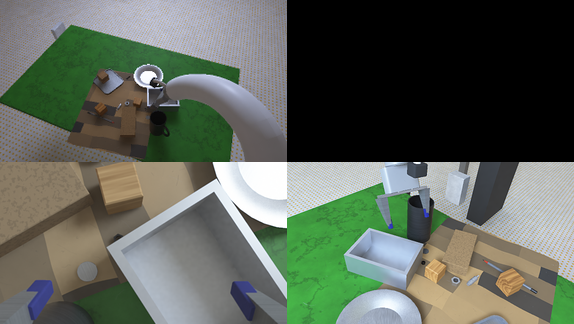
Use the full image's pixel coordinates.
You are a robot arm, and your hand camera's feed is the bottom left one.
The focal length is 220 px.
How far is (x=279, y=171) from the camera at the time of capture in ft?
0.786

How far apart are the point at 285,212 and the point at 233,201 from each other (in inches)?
2.30

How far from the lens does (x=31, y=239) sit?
0.707 feet

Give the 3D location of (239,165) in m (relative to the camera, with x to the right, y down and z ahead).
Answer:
(0.104, -0.084, 0.238)

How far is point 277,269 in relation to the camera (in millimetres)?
174

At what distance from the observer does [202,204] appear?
211mm

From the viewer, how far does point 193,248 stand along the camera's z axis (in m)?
0.224

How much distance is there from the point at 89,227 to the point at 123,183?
0.059 meters

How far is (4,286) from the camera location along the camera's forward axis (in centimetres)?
21.1

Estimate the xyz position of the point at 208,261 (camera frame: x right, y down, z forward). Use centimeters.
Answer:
(6.7, 1.9, 22.3)

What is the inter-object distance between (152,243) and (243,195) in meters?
0.107

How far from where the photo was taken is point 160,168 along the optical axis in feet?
0.774

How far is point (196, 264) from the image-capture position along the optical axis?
0.729ft

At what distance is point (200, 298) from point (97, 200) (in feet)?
0.477

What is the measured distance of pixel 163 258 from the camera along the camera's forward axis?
0.724 ft

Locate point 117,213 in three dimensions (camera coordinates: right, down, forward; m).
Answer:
(-0.027, -0.030, 0.227)
